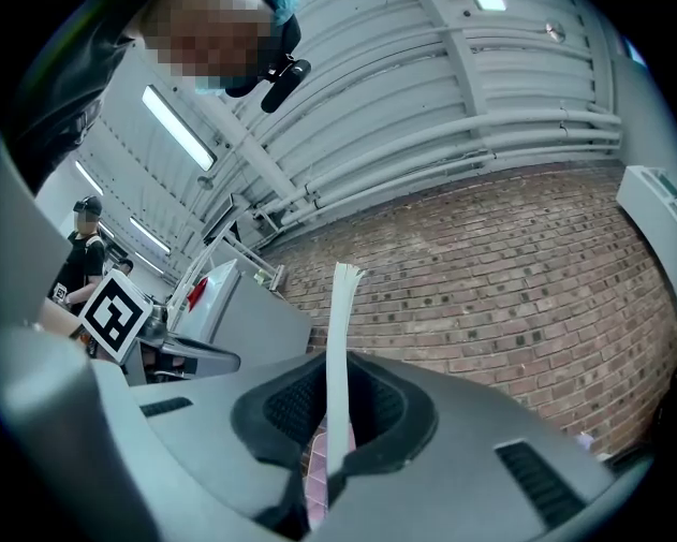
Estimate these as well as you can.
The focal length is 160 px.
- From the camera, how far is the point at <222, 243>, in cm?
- 106.0 cm or so.
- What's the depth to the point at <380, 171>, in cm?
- The camera is 112.2 cm from the point at <380, 171>.
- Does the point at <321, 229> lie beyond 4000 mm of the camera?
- no
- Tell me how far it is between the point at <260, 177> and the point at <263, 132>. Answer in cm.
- I get 52.5 cm.
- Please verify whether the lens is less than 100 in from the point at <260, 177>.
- yes
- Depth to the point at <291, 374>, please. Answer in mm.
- It's roughly 74 mm from the lens.
